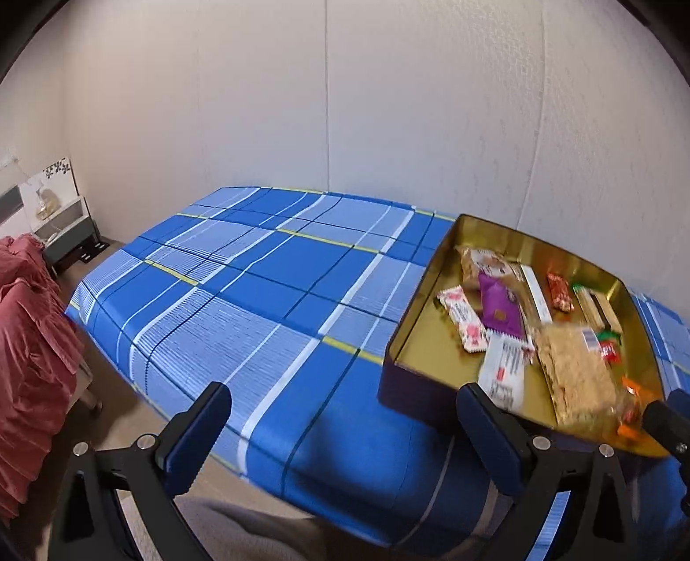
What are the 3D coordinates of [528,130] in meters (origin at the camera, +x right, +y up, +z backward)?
(0.304, 0.260, -0.324)

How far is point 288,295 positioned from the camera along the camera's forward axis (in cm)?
27.7

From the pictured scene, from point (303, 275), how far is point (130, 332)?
0.714 feet

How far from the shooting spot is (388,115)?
0.421 metres

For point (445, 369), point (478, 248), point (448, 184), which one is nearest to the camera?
point (445, 369)

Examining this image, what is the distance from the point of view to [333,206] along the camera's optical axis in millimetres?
468

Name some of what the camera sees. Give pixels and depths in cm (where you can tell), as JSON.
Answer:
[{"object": "tray", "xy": [416, 305]}, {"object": "orange packet", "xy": [636, 410]}, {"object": "blue plaid cloth", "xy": [257, 283], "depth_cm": 29.5}]

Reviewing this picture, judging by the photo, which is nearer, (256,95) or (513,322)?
(513,322)

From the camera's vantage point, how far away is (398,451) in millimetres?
149

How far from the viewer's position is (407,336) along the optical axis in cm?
22.6

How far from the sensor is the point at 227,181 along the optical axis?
651 mm

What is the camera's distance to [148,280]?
308 millimetres

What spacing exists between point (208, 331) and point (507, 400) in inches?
10.55

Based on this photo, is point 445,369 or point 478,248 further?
point 478,248

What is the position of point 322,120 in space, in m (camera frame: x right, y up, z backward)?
(-0.044, 0.320, -0.473)

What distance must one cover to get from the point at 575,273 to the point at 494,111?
0.285 m

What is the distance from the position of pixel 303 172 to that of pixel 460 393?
0.558 metres

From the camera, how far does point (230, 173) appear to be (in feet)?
2.080
